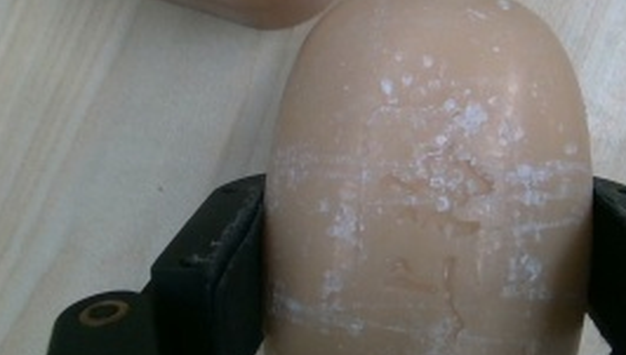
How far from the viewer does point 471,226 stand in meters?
0.070

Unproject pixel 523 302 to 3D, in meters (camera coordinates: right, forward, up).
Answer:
(0.030, 0.071, -0.018)

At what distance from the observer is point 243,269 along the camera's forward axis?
77mm

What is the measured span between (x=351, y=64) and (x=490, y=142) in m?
0.024

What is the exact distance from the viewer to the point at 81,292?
0.462 ft

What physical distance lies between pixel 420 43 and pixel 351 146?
19mm

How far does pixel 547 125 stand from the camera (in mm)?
73

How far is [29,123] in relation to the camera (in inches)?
5.60

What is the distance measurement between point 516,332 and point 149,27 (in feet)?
0.382

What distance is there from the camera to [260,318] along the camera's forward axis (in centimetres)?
8.5

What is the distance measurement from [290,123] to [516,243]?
39 millimetres

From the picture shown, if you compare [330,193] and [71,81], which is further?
[71,81]

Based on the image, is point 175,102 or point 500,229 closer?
point 500,229

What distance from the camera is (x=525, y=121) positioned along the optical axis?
71mm

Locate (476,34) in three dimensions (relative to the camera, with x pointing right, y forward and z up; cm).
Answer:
(2.5, 7.5, 2.2)

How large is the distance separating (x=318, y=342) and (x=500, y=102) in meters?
0.044

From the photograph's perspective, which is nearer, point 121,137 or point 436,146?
point 436,146

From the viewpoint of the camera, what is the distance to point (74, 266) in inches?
5.55

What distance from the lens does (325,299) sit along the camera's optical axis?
0.074 metres

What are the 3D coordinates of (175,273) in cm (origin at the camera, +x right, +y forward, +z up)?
(-1.7, 6.8, -1.2)
